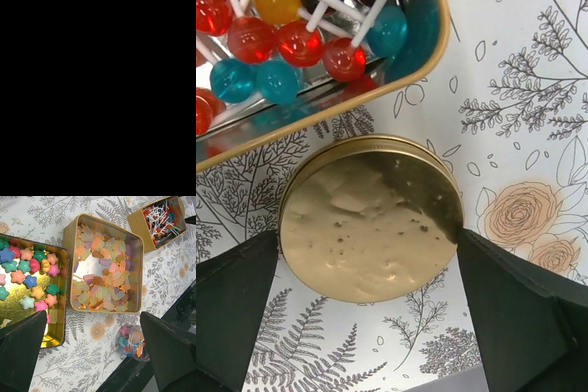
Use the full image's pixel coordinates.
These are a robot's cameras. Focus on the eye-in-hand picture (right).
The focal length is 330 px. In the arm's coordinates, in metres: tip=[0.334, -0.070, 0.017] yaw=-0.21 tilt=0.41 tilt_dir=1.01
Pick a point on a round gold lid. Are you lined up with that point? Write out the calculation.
Round gold lid: pixel (370, 216)
Where the gripper would land: (366, 237)
Gap right in the image ≈ 0.001 m
Gap up in the image ≈ 0.015 m
Image right, in the arm's axes = (cos(yaw), sin(yaw)) = (cos(-0.21), sin(-0.21)) = (0.978, -0.208)
Image up, in the arm's axes = (-sin(yaw), cos(yaw)) = (0.208, 0.978)
Move = gap right × image right + gap up × image up = 0.001 × (0.978, -0.208) + 0.015 × (0.208, 0.978) = (0.004, 0.014) m
Target = tip + move = (0.334, -0.070) + (0.004, 0.014) = (0.338, -0.056) m
Distance to move = √(0.004² + 0.014²) = 0.015 m
Lined up (within 0.02 m)? 0.015 < 0.02, so yes
